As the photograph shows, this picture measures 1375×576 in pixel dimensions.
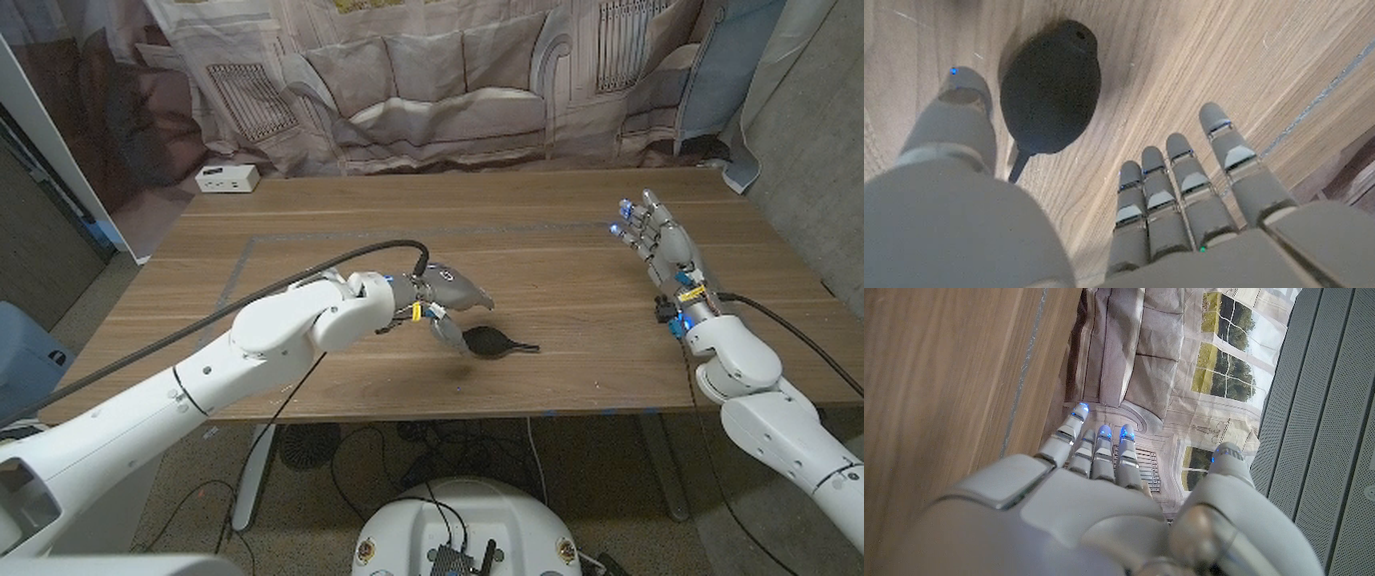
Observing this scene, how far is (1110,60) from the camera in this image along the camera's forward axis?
230 millimetres

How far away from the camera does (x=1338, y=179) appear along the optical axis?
0.584 metres

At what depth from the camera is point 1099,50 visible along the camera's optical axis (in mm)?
220

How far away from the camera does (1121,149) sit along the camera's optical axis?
319mm

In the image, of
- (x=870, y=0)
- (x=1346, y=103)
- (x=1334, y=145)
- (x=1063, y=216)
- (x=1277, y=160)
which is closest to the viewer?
(x=870, y=0)

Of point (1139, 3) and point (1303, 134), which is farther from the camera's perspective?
point (1303, 134)

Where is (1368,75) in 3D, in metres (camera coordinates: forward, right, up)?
(0.381, 0.310, 0.078)

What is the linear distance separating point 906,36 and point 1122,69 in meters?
0.125

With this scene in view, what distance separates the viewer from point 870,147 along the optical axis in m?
0.220

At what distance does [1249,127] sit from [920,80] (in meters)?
0.323

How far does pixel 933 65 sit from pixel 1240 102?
0.264 m

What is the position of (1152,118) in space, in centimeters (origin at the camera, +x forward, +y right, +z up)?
(29.8, 3.2, 2.0)

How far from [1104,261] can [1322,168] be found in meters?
0.469

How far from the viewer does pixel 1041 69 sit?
0.174 metres

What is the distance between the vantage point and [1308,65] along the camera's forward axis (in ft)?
1.045

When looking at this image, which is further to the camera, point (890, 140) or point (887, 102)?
point (890, 140)

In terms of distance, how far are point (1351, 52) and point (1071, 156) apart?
0.306 meters

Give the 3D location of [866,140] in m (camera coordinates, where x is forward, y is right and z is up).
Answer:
(0.214, -0.154, 0.000)

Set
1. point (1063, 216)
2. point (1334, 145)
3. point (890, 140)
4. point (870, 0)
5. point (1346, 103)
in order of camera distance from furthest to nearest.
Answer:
point (1334, 145), point (1346, 103), point (1063, 216), point (890, 140), point (870, 0)

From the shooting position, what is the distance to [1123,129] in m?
0.295

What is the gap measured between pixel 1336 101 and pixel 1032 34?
1.308 feet

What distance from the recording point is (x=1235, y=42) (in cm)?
25.6

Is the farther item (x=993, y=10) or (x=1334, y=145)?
(x=1334, y=145)
